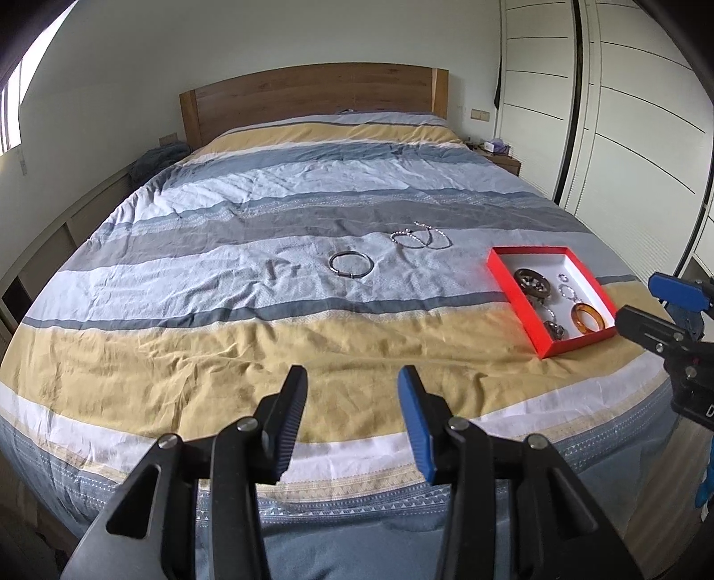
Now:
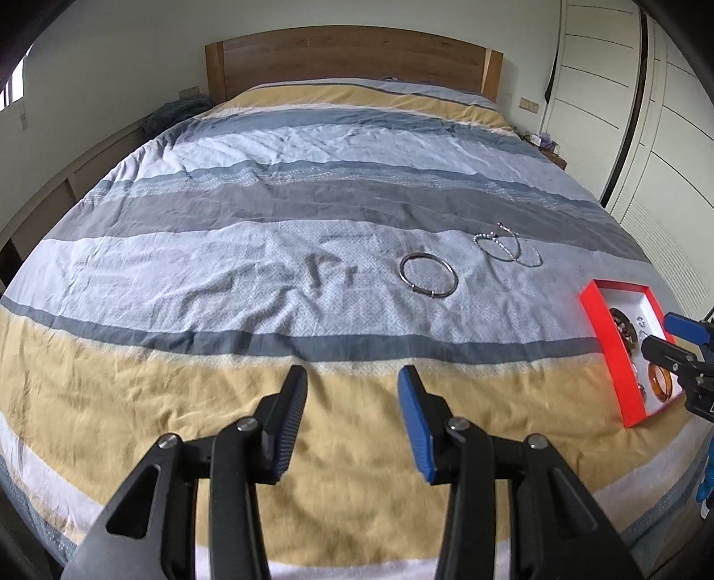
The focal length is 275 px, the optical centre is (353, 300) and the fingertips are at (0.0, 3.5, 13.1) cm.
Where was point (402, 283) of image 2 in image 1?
[330, 271]
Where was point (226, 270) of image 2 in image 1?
[214, 276]
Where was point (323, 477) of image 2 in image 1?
[270, 381]
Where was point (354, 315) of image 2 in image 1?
[294, 291]
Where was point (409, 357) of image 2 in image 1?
[327, 310]
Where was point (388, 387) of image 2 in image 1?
[314, 329]
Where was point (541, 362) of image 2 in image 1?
[437, 310]
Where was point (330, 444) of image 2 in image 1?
[276, 363]
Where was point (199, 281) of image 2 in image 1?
[196, 284]
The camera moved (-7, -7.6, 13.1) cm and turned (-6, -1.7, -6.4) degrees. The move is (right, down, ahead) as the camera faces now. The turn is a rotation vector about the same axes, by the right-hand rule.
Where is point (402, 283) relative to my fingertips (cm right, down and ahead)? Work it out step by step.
Same point in image 1: (330, 271)
Lens distortion: small
With the camera's turn undone = (330, 271) rotated by (6, 1.7, 6.4) degrees = (343, 240)
Parallax in x = 343 - 402 = -59 px
Pixels from centre = 343 - 353 = -10 px
Depth = (focal length * move right - pixels from centre * move ahead) / parallax = (275 * (-7) - (-10) * 13.1) / (-59) = (-1925 - (-131)) / (-59) = -1794 / (-59) = 30.4 cm
Right of the camera = (x - centre x) * depth / focal length = (402 - 353) * 30.4 / 275 = 5.4 cm
Down from the camera = (y - centre y) * depth / focal length = (283 - 300) * 30.4 / 275 = -1.9 cm
From the fingertips = (right, down, depth) - fingertips = (5.4, -1.9, 30.4) - (0.0, 3.5, 13.1) = (5.4, -5.4, 17.3) cm
If I closed now, would that point be between the fingertips? no
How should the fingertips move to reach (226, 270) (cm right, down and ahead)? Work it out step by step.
Same point in image 1: (214, 276)
Lens distortion: too large to triangulate
Depth by eye ~ 29.1 cm
Right of the camera ~ -14.6 cm
Down from the camera ~ -3.4 cm
From the fingertips = (right, down, depth) - fingertips = (-14.6, -3.4, 29.1) - (0.0, 3.5, 13.1) = (-14.6, -6.9, 16.0) cm
If I closed now, would that point be between the fingertips? no
